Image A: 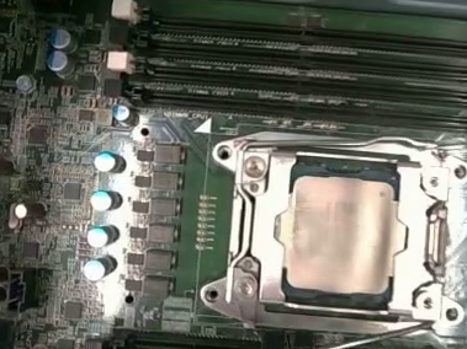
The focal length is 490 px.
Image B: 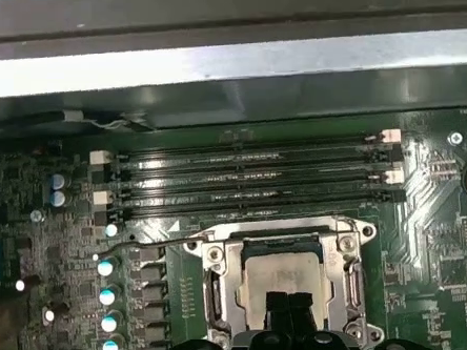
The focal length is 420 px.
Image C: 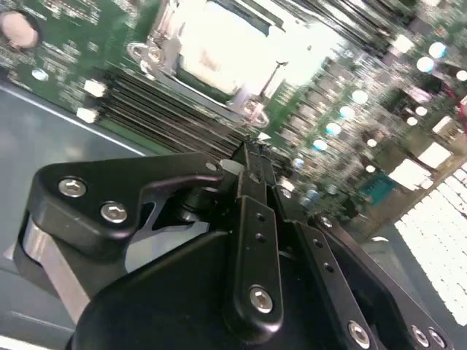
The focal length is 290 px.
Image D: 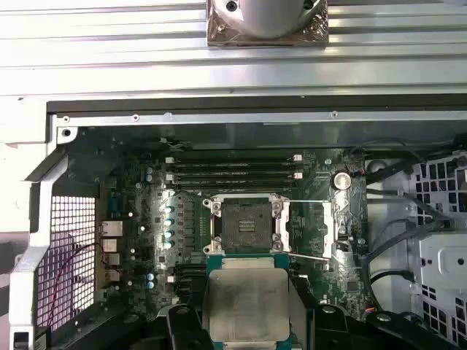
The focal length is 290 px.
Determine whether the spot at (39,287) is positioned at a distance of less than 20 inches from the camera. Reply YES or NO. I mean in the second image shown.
YES.

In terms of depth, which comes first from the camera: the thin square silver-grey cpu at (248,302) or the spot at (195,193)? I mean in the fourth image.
thin square silver-grey cpu at (248,302)

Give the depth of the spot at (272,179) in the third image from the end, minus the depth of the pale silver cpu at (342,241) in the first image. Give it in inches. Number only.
1.6

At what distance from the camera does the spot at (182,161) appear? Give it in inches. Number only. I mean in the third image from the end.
8.9

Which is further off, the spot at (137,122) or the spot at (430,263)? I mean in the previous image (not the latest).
spot at (137,122)

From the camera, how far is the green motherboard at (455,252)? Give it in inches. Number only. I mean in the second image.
8.6

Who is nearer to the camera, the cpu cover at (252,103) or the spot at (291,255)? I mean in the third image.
spot at (291,255)

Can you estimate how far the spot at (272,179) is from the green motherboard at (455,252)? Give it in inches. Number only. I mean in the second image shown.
4.2

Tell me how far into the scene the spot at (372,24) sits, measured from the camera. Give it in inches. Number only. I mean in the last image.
15.1

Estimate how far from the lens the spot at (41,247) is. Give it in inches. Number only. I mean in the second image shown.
9.2

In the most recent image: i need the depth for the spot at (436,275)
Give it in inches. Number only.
10.0

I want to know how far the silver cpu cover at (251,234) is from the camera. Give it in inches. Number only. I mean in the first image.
7.4

